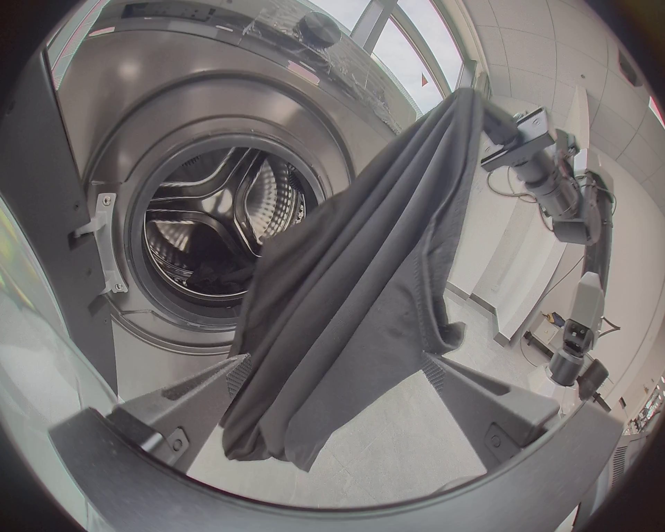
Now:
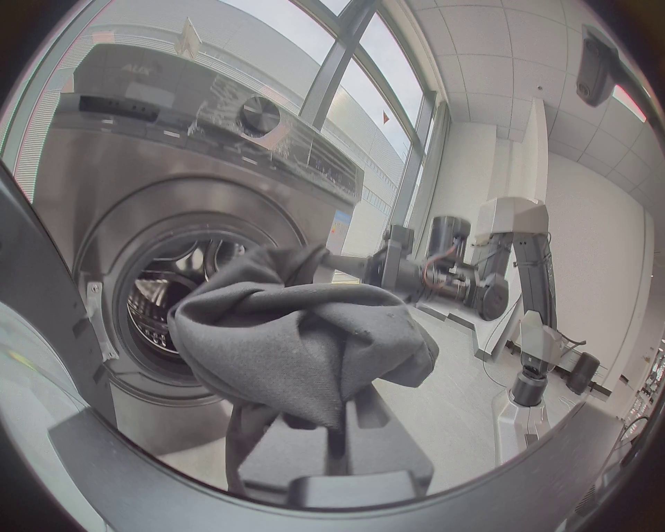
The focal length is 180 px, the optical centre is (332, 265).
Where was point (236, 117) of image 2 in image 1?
[295, 26]
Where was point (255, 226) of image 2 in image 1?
[304, 143]
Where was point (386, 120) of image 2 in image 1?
[424, 82]
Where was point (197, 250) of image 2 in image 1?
[228, 190]
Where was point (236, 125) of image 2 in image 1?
[295, 33]
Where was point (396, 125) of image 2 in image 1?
[434, 90]
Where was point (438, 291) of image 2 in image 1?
moved
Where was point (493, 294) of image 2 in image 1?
moved
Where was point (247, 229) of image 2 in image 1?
[296, 145]
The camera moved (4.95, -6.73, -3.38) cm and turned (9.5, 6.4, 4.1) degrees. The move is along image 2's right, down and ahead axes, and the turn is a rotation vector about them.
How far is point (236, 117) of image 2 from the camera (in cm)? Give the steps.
Match in image 1: (295, 26)
Lens distortion: too large to triangulate
Depth: about 17.8 cm
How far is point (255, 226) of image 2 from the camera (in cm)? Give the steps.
Match in image 1: (304, 143)
Lens distortion: too large to triangulate
Depth: about 28.0 cm
